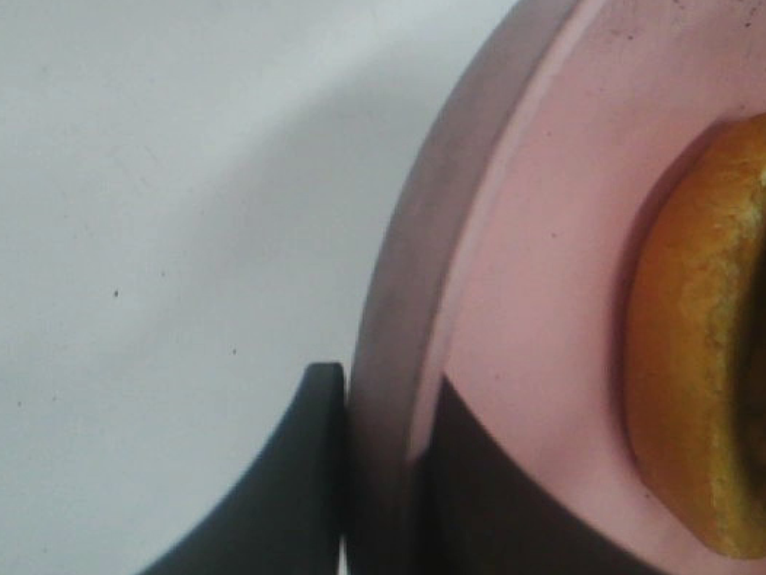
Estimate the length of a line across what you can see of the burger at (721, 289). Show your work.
Actual size ≈ 9.0 cm
Edge pixels: (721, 130), (721, 553)
Apparent size = 553 − 130 = 423 px
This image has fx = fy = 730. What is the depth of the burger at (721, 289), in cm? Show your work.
Distance = focal length × actual size / apparent size = 730 × 9.0 / 423 = 15.5 cm
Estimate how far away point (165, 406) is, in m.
0.269
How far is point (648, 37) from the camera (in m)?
0.142
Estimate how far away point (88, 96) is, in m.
0.238
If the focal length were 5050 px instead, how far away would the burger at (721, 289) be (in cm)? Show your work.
Distance = focal length × actual size / apparent size = 5050 × 9.0 / 423 = 107.4 cm
